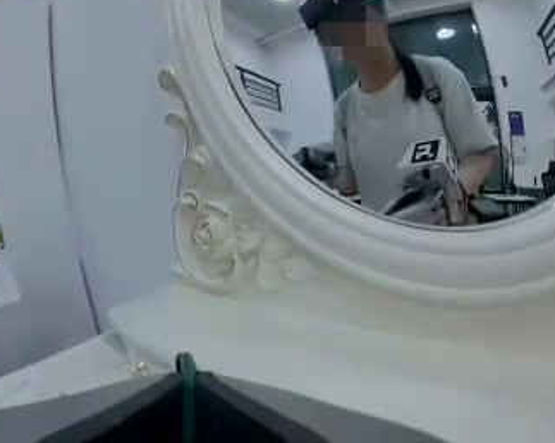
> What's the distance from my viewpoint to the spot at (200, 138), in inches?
about 12.2 inches
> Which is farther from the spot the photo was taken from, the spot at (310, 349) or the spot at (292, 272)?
the spot at (292, 272)
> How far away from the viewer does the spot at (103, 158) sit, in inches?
about 20.8 inches
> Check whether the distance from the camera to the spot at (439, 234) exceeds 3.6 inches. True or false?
true
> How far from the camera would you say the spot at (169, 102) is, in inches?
about 13.0 inches
